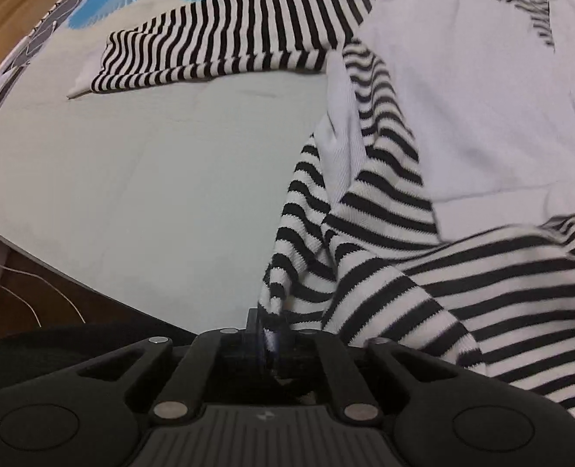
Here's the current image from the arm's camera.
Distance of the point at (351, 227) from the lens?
200 mm
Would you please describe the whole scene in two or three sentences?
A crumpled piece of fabric with black and white stripes and plain white areas lies on a pale surface. A dark gripper reaches in from the bottom of the view, with its tips at a fold of the fabric. Beyond the edge of the surface, a brown area with a thin cable can be seen on the left.
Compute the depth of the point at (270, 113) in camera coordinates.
277 mm
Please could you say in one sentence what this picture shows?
The picture shows a dark gripper at a fold of cloth that is spread over a light-coloured surface.
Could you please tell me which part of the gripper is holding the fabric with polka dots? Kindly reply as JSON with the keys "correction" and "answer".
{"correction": "The fabric has stripes, not polka dots.", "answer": "The striped fabric is at the tips of the gripper, near the bottom of the photo."}
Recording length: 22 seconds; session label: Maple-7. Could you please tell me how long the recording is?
The recording is 22 seconds long.
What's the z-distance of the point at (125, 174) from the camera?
288 mm
